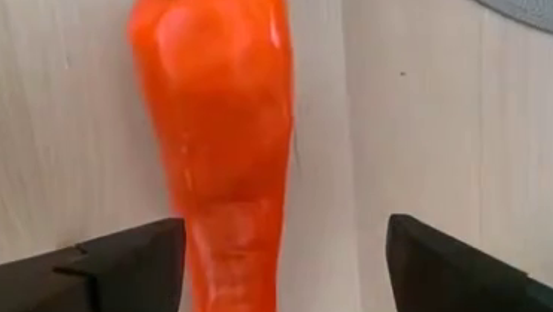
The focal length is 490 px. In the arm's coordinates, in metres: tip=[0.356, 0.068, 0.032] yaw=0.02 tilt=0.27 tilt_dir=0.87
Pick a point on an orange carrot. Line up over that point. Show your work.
Orange carrot: pixel (216, 157)
Going straight down, the gripper lands at: (256, 231)
Offset right in the image ≈ -0.011 m
Offset up in the image ≈ 0.020 m
Image right, in the arm's axes = (cos(yaw), sin(yaw)) = (cos(0.02), sin(0.02)) = (1.000, 0.020)
Image up, in the arm's axes = (-sin(yaw), cos(yaw)) = (-0.020, 1.000)
Move = offset right * image right + offset up * image up = -0.011 * (1.000, 0.020) + 0.020 * (-0.020, 1.000) = (-0.011, 0.020) m
New position = tip + move = (0.356, 0.068) + (-0.011, 0.020) = (0.345, 0.088) m
Length of the move = sqrt((-0.011)^2 + 0.020^2) = 0.023 m
Lined up before the move (within 0.02 m)? 0.023 >= 0.02, so no
